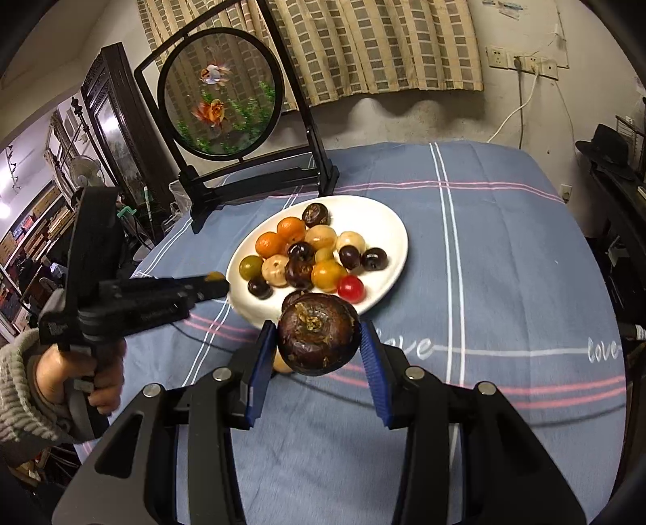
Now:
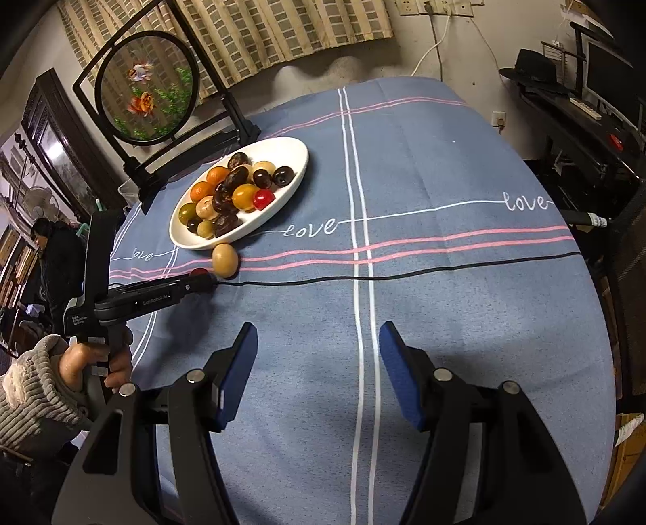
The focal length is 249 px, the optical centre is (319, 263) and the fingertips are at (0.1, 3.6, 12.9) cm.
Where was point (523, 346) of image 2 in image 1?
out of view
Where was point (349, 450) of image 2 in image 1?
out of view
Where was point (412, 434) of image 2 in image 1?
out of view
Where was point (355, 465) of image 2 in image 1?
out of view
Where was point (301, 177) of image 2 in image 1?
[397, 271]
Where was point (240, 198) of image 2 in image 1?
[321, 277]
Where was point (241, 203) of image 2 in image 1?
[322, 283]
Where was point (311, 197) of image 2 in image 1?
[405, 297]
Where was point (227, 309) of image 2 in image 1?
[292, 411]
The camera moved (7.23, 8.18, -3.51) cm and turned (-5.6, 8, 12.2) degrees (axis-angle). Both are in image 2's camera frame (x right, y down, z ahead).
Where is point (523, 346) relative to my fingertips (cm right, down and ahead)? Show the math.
In image 1: out of view, so can't triangulate
Estimated depth ≈ 13.2 cm
Right of the camera ≈ 15.3 cm
Down from the camera ≈ 6.2 cm
Offset = (right, down, depth) - fingertips = (15.3, 6.2, 13.2) - (0.1, 3.6, 12.9) = (15.2, 2.6, 0.3) cm
Would closing now pinch that exact spot? no
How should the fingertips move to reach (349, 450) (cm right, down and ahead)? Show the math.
In image 1: out of view, so can't triangulate
Estimated depth ≈ 14.1 cm
Right of the camera ≈ 2.1 cm
Down from the camera ≈ 13.4 cm
Offset = (right, down, depth) - fingertips = (2.1, 13.4, 14.1) - (0.1, 3.6, 12.9) = (2.0, 9.8, 1.2) cm
Would closing now pinch that exact spot? no
